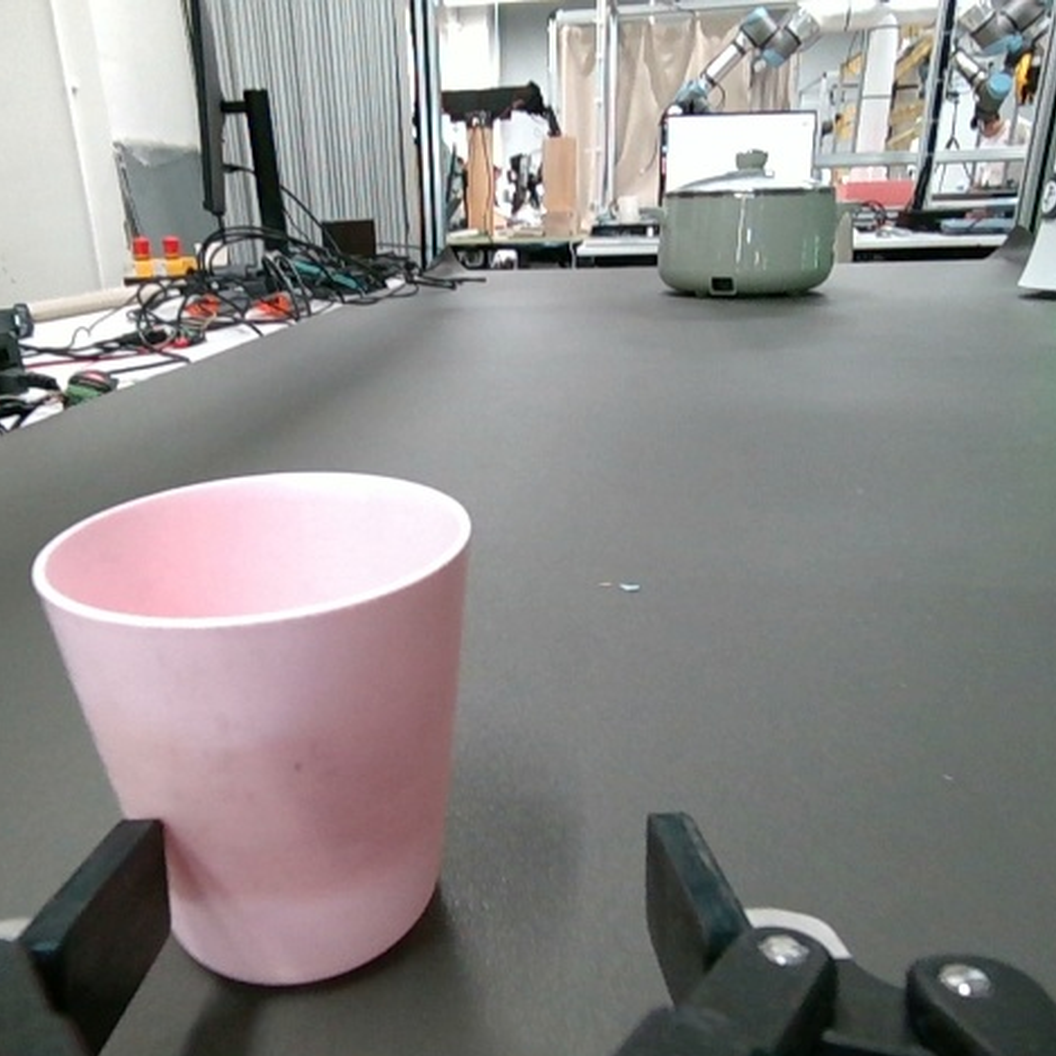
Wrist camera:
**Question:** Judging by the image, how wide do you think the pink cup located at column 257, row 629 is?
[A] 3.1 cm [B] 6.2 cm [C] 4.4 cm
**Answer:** B

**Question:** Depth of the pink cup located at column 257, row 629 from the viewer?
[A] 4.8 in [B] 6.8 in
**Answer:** A

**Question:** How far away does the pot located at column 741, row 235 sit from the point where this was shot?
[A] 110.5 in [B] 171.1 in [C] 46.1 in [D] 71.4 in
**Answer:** C

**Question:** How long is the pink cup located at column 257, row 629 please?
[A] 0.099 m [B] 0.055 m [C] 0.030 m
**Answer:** A

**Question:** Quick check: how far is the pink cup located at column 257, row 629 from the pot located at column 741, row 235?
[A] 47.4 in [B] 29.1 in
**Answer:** A

